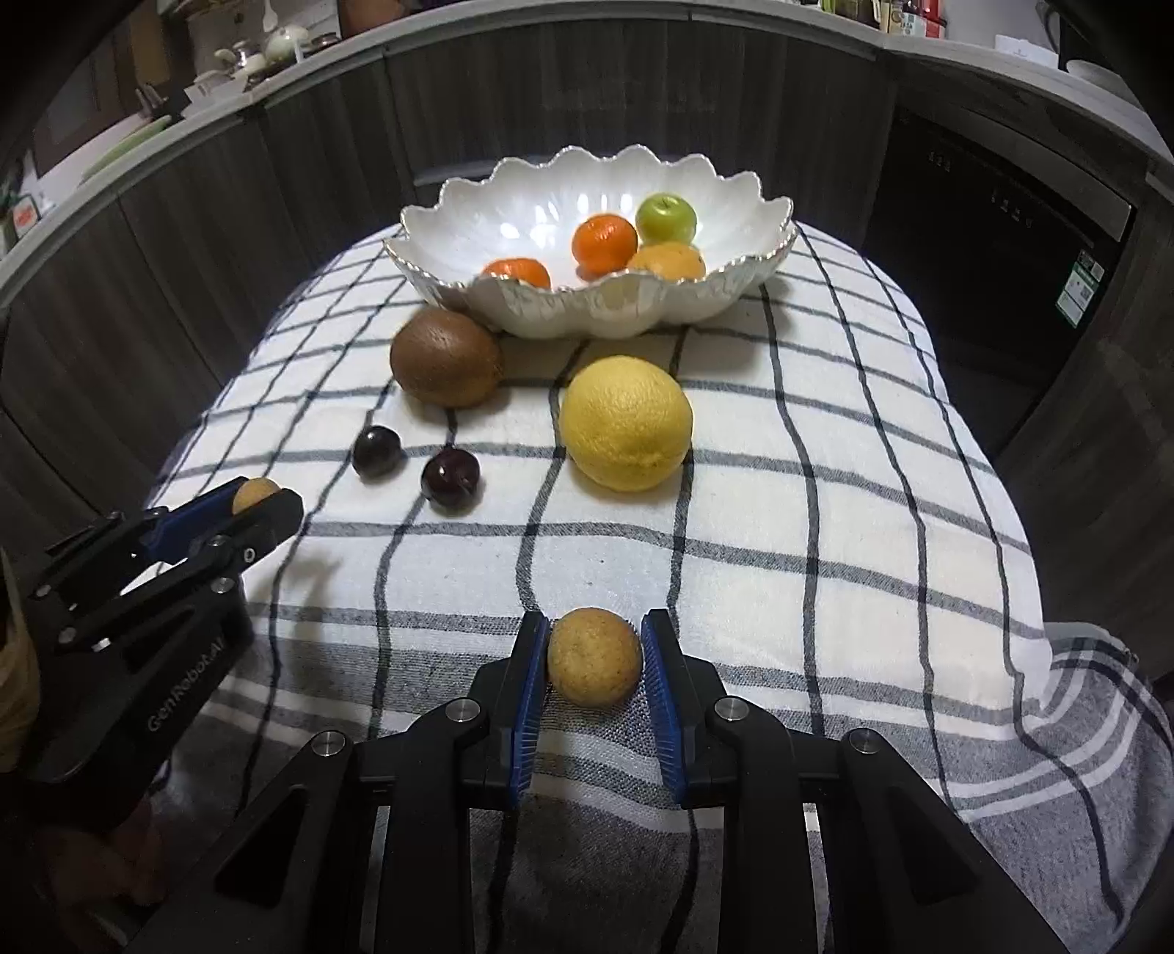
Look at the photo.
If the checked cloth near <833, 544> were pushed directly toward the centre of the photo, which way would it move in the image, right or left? left
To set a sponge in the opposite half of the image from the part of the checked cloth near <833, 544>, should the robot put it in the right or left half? left
